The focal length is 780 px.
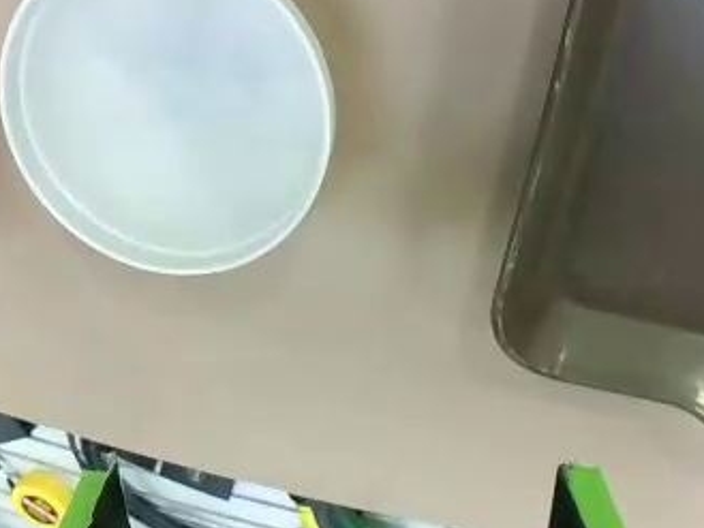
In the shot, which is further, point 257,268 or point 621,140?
point 257,268

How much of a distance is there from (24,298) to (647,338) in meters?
0.278

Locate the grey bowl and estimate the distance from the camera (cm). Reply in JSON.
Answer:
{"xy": [167, 101], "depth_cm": 26.5}

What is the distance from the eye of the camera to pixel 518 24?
0.805 feet

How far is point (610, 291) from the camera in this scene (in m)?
0.288

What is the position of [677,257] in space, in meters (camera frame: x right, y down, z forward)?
(0.123, -0.003, 0.275)

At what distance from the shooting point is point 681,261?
276 millimetres

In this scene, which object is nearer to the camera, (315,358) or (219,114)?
(219,114)

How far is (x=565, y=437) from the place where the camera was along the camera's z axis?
0.328 metres

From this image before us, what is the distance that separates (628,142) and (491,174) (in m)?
0.051

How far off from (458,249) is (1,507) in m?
0.602

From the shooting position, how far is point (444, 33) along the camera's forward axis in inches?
9.90

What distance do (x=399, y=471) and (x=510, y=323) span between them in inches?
4.56

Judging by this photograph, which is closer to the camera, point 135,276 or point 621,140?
point 621,140

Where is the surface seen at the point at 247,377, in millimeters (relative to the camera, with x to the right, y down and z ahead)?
(-47, 51, 344)

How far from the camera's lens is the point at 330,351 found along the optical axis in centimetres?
32.7

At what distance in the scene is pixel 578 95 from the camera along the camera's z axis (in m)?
0.243

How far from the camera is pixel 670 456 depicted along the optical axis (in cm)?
32.3
